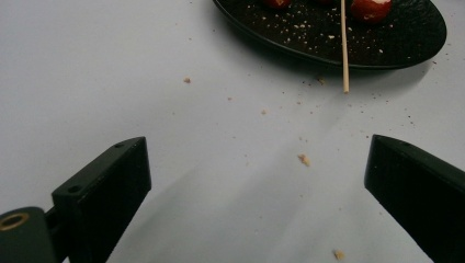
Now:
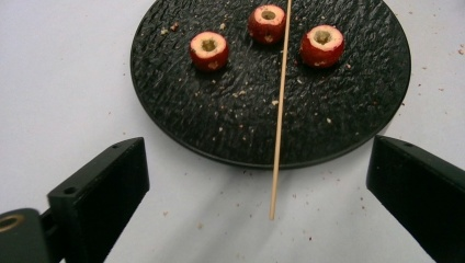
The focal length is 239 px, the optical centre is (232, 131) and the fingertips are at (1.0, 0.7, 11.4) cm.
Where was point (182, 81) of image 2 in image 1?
[250, 8]
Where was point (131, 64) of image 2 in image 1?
out of view
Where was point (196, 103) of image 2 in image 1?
[264, 23]
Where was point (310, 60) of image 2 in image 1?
[361, 13]
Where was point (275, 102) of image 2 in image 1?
[332, 37]
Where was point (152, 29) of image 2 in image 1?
out of view
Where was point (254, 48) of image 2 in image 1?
[310, 4]
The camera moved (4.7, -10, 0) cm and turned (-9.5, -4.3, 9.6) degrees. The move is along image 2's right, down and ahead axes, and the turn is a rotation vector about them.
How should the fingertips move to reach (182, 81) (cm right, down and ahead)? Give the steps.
Match in image 1: (250, 8)
Lens distortion: small
With the camera's turn undone = (250, 8) rotated by (9.5, 4.3, -9.6) degrees = (244, -51)
Shift in y = -51 - 81 = -132 px
Pixels from centre = -51 - 131 = -182 px
Depth = (focal length × move down - pixels from centre × move ahead) / shift = (239 × (-10) - (-182) × 0) / (-132) = (-2390 - 0) / (-132) = -2390 / (-132) = 18.1 cm
Right of the camera = (x - centre x) × depth / focal length = (182 - 232) × 18.1 / 239 = -3.8 cm
Down from the camera = (y - centre y) × depth / focal length = (81 - 131) × 18.1 / 239 = -3.8 cm
From the fingertips = (right, down, depth) - fingertips = (-3.8, -3.8, 18.1) - (1.0, 0.7, 11.4) = (-4.8, -4.5, 6.7) cm
Would the fingertips close on that exact spot? no
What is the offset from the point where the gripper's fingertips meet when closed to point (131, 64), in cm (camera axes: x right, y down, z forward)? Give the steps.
Match in image 1: out of view, so can't triangulate
Depth ≈ 17.7 cm
Right of the camera ≈ -7.6 cm
Down from the camera ≈ -5.1 cm
From the fingertips = (right, down, depth) - fingertips = (-7.6, -5.1, 17.7) - (1.0, 0.7, 11.4) = (-8.6, -5.8, 6.3) cm
Would the fingertips close on that exact spot? no
